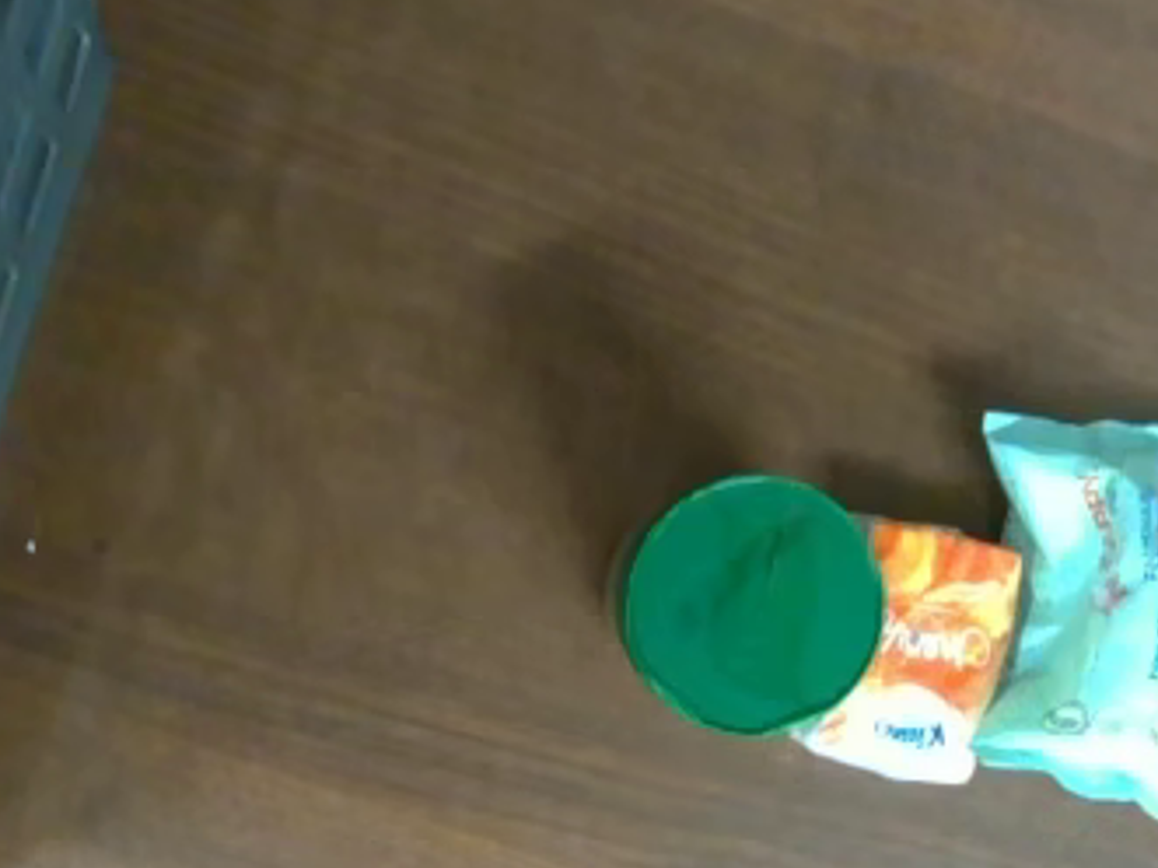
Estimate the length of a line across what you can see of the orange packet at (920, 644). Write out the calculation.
Real size ≈ 7.5 cm
Edge pixels: (880, 771), (955, 534)
Size in the image = √((955 − 880)² + (771 − 534)²) = 249 px
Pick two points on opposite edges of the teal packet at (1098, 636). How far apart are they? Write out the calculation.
Real size ≈ 11.6 cm
Edge pixels: (1095, 801), (1104, 426)
Size in the image = √((1104 − 1095)² + (801 − 426)²) = 375 px
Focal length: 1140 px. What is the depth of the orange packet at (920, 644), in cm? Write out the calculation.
Depth = focal length × real size / size in the image = 1140 × 7.5 / 249 = 34.3 cm
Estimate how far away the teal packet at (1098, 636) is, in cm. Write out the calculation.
Depth = focal length × real size / size in the image = 1140 × 11.6 / 375 = 35.3 cm
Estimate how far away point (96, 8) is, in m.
0.326
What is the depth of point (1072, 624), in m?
0.337
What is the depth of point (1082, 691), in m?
0.333
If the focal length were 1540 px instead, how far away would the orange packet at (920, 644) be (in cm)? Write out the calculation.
Depth = focal length × real size / size in the image = 1540 × 7.5 / 249 = 46.4 cm
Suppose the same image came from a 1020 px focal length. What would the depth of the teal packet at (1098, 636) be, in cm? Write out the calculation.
Depth = focal length × real size / size in the image = 1020 × 11.6 / 375 = 31.6 cm
